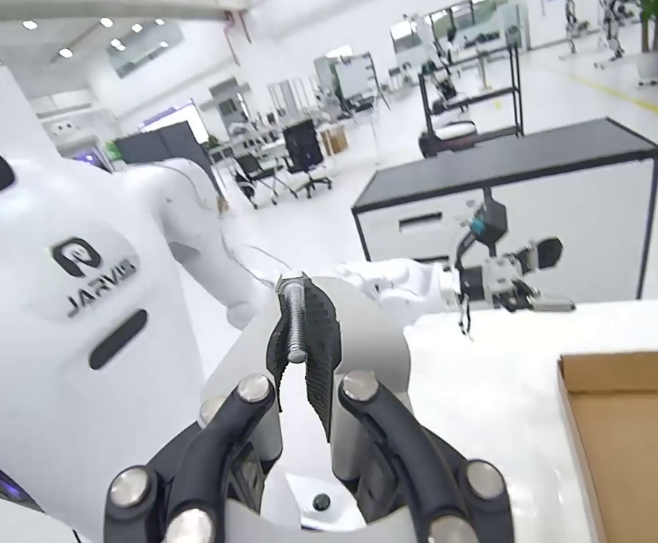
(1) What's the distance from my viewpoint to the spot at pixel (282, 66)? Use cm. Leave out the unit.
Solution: 584.2
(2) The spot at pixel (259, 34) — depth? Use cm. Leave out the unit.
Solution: 571.0
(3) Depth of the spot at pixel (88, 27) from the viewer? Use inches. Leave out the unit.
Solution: 203.8
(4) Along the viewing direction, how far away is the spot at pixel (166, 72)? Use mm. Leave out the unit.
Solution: 5787
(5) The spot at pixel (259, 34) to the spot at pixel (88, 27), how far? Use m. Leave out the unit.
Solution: 2.490
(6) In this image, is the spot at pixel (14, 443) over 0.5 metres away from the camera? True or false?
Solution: false
